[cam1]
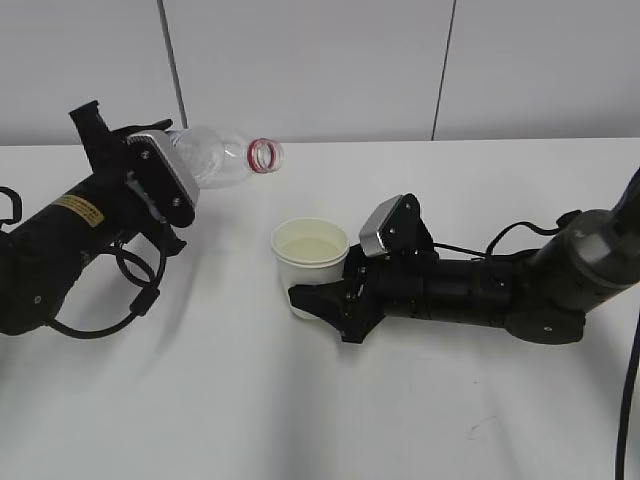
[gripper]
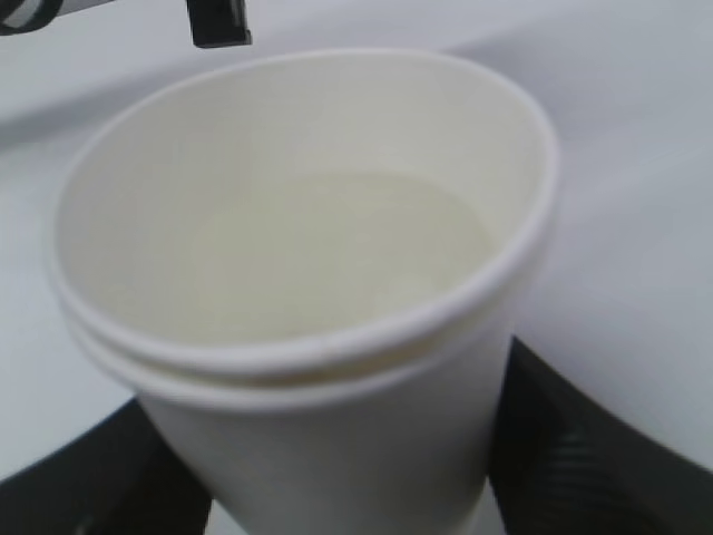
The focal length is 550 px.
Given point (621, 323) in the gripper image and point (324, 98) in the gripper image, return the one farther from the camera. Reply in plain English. Checking point (621, 323) in the gripper image against point (324, 98) in the gripper image, the farther from the camera turns out to be point (621, 323) in the gripper image.
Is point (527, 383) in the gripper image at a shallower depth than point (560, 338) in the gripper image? Yes.
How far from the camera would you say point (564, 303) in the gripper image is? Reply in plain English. The distance from the camera to point (564, 303) in the gripper image is 186 millimetres.
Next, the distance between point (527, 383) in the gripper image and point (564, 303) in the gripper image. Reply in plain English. Taking depth into account, point (527, 383) in the gripper image and point (564, 303) in the gripper image are 103 millimetres apart.
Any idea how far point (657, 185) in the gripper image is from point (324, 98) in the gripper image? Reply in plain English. A string stretched from point (657, 185) in the gripper image to point (324, 98) in the gripper image would measure 176 millimetres.
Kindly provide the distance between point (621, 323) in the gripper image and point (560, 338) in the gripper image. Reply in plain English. In the real scene, point (621, 323) in the gripper image and point (560, 338) in the gripper image are separated by 20 millimetres, point to point.
